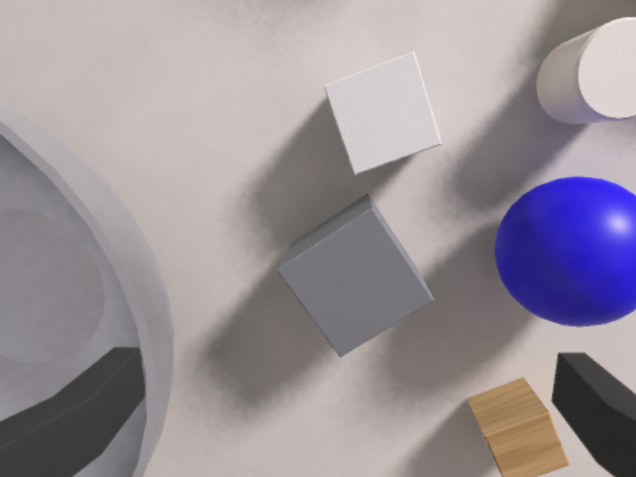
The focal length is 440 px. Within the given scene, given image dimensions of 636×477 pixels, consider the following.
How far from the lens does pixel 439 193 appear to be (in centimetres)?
19.2

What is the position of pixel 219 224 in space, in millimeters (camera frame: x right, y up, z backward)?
(-44, 6, -201)

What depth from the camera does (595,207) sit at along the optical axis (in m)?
0.142

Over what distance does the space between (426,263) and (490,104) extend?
73 millimetres

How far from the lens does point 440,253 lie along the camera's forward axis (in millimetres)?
197

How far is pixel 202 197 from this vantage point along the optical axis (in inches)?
7.85

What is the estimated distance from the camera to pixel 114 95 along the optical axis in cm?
19.2

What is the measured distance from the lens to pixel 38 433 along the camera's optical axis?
0.082 meters

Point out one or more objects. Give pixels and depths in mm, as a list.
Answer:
- cube [354, 276]: 159 mm
- bowl [26, 301]: 212 mm
- block [518, 432]: 183 mm
- ball [580, 251]: 139 mm
- cylinder [607, 73]: 146 mm

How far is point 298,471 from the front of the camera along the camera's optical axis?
22.7cm

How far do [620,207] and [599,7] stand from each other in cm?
8.8

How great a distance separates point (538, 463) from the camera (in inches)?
7.30

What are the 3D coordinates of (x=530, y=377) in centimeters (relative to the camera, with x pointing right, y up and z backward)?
(10.2, -6.7, -20.8)
